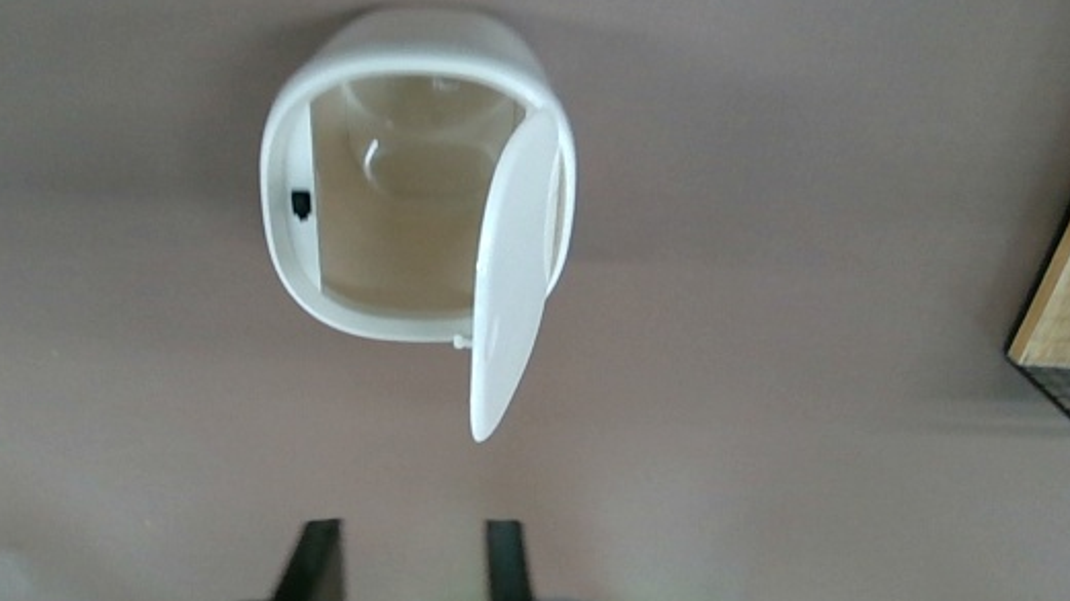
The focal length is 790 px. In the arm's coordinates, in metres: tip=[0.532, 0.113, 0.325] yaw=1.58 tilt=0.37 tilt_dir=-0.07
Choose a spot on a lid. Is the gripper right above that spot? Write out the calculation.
Lid: pixel (516, 261)
Going straight down, the gripper lands at: (466, 88)
Gap right in the image ~ 0.023 m
Gap up in the image ~ -0.011 m
Image right, in the arm's axes = (cos(yaw), sin(yaw)) = (cos(1.58), sin(1.58)) = (-0.009, 1.000)
Image up, in the arm's axes = (-sin(yaw), cos(yaw)) = (-1.000, -0.009)
Move = gap right * image right + gap up * image up = 0.023 * (-0.009, 1.000) + (-0.011) * (-1.000, -0.009) = (0.011, 0.023) m
New position = tip + move = (0.532, 0.113) + (0.011, 0.023) = (0.543, 0.136) m
Length of the move = sqrt(0.011**2 + 0.023**2) = 0.025 m
Lined up (within 0.02 m)? 0.025 >= 0.02, so no
